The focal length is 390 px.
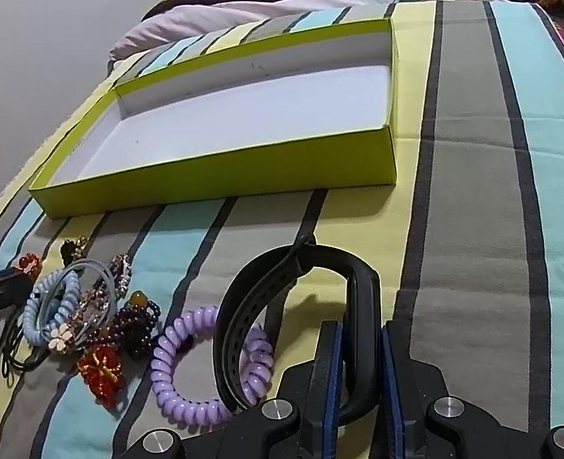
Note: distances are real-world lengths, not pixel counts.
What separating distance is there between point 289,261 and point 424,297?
2.09 inches

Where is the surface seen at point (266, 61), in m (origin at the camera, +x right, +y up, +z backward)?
(-0.017, 0.139, -0.303)

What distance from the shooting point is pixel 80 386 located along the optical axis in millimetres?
164

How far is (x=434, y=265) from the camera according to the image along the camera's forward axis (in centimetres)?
14.6

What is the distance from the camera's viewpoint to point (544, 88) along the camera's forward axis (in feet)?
0.625

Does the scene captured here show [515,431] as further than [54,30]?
No

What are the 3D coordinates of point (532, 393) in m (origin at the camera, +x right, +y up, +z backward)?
(0.079, -0.054, -0.098)

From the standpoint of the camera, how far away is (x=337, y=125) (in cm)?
23.0

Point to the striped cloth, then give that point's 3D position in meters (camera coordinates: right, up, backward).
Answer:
(485,191), at (0.093, 0.018, -0.160)

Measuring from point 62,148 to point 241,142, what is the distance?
0.179m

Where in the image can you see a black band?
(297, 312)

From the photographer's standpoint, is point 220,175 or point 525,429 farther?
point 220,175

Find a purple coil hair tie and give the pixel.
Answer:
[200,368]

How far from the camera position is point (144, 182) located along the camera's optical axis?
0.221 m

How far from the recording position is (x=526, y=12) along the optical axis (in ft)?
0.898

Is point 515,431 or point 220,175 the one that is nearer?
point 515,431

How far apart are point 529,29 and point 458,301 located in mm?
269

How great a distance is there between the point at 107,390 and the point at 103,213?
0.146 meters

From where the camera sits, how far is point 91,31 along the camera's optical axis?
1.219 m

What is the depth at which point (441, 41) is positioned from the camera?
276 millimetres
